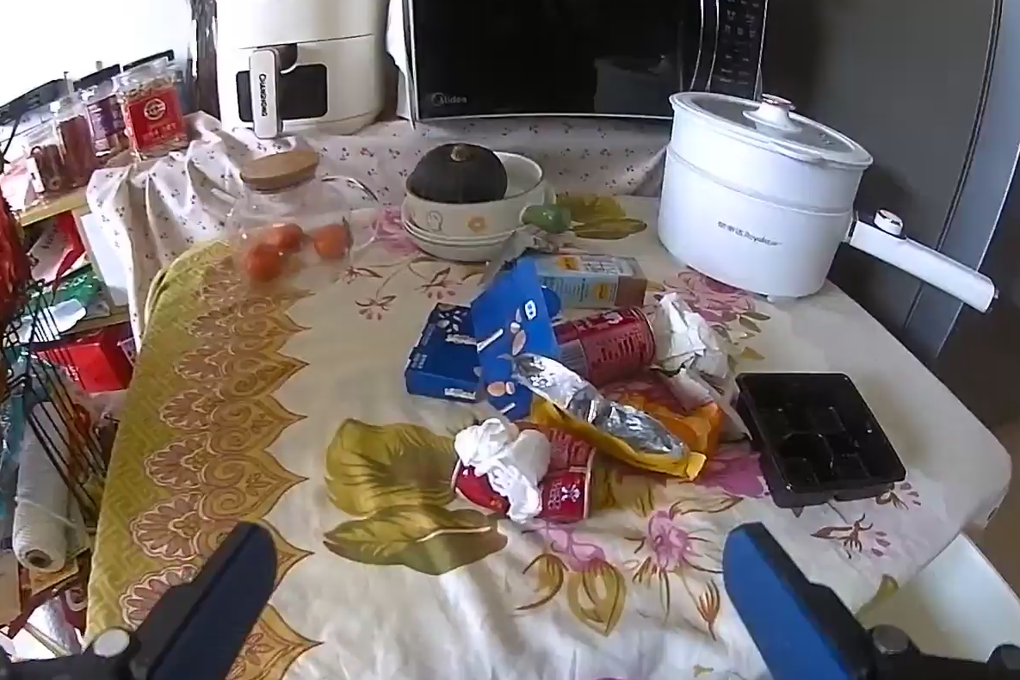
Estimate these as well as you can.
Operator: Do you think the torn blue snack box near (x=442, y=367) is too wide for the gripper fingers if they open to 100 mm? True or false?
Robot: false
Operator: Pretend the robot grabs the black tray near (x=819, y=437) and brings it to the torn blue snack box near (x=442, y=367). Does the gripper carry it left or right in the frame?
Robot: left
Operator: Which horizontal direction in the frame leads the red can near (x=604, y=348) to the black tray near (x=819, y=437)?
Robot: right
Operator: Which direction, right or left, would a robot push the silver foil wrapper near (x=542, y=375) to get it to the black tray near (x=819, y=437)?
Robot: right
